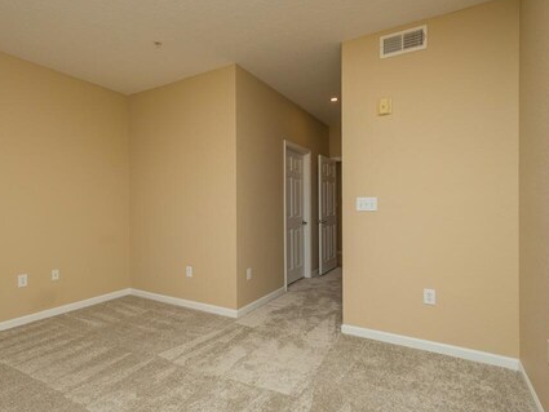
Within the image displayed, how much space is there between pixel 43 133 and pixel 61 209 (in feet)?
2.79

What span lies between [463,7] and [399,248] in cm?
191

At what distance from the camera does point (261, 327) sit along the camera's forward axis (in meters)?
3.12

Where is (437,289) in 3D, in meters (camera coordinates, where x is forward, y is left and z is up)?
(2.69, -1.25, -0.66)

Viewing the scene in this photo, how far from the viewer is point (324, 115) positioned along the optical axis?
544 cm

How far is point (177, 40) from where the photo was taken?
280 centimetres

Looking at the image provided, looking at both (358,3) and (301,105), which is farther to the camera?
(301,105)

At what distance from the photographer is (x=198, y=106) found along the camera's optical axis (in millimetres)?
3576

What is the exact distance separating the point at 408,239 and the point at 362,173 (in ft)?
2.19

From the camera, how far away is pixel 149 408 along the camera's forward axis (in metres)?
1.78

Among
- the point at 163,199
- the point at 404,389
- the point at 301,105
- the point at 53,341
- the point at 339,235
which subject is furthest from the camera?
the point at 339,235

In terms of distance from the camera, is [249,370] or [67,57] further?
[67,57]

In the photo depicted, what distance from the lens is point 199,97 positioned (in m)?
3.57

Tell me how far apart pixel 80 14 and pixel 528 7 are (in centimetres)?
312

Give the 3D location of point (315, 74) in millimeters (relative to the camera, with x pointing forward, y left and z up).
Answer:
(3712, -441, 1512)

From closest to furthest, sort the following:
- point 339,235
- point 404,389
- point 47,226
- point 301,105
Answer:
point 404,389, point 47,226, point 301,105, point 339,235

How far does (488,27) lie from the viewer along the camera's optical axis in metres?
2.53

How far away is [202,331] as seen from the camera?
2.96m

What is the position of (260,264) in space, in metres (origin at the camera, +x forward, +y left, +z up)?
(3.82, 0.20, -0.70)

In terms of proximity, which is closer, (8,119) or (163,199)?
(8,119)

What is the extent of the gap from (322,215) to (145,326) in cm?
337

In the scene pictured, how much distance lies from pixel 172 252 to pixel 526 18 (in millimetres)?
3716

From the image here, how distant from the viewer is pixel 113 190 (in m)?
3.91
